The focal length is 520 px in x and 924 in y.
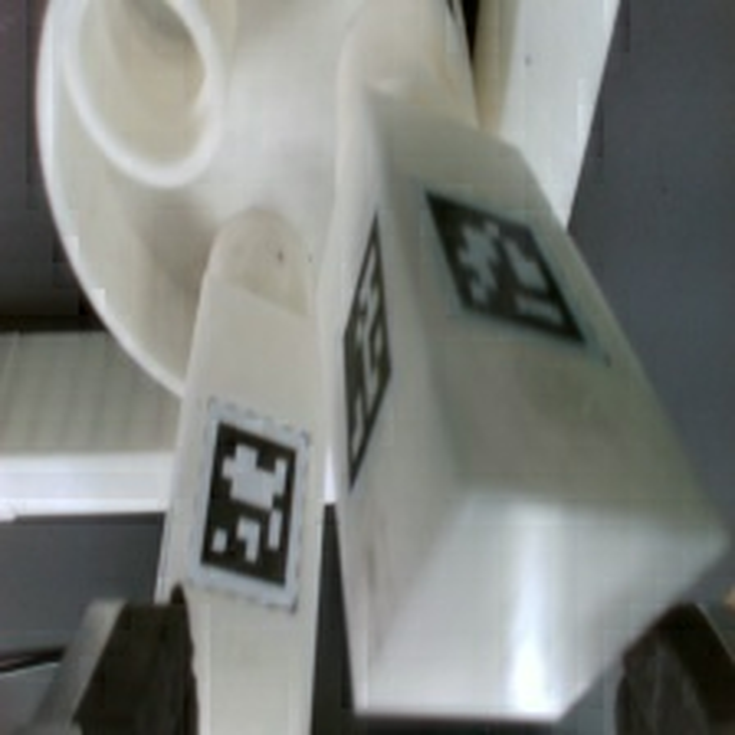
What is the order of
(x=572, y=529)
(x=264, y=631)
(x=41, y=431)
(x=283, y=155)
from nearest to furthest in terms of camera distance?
1. (x=572, y=529)
2. (x=264, y=631)
3. (x=283, y=155)
4. (x=41, y=431)

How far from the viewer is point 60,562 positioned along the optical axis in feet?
0.836

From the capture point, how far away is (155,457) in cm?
16.9

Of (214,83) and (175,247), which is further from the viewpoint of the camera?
(175,247)

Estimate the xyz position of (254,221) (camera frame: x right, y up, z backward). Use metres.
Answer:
(-0.034, 0.023, -0.148)

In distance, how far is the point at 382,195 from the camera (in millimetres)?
82

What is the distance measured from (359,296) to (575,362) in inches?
1.42

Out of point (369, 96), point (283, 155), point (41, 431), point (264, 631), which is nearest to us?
point (369, 96)

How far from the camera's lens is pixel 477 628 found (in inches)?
2.58

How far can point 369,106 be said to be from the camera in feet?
0.306

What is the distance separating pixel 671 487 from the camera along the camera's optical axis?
63 millimetres

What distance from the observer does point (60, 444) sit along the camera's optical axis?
16.8 cm

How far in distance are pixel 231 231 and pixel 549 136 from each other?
0.086 m

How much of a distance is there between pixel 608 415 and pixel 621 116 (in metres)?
0.107

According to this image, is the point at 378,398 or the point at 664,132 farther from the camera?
the point at 664,132

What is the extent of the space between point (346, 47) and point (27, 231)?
108 mm

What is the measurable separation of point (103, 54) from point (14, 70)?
4.6 cm

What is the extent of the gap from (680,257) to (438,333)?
0.154 m

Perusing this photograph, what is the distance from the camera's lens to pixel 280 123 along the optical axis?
0.138 metres

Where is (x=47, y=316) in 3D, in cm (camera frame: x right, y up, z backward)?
(-11.1, 0.9, -17.8)

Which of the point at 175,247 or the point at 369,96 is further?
the point at 175,247

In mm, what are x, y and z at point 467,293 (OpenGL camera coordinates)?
(13, 5, -71)

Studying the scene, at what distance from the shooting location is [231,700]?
0.115 m
